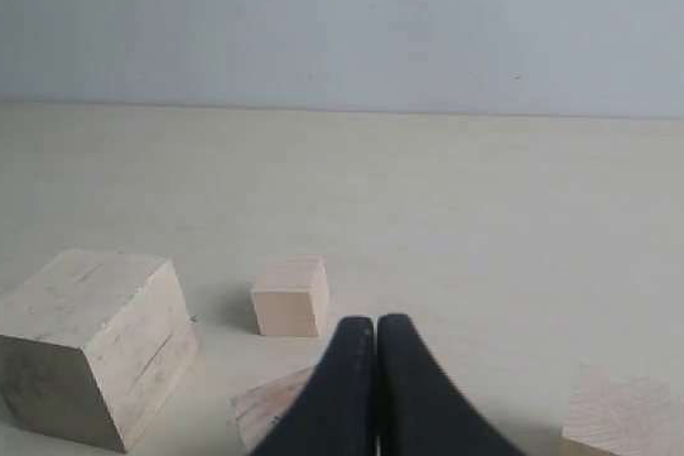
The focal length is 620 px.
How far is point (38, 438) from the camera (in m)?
0.366
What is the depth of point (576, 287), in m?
0.430
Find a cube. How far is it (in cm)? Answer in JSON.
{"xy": [87, 346], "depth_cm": 31.4}
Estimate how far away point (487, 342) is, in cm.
39.2
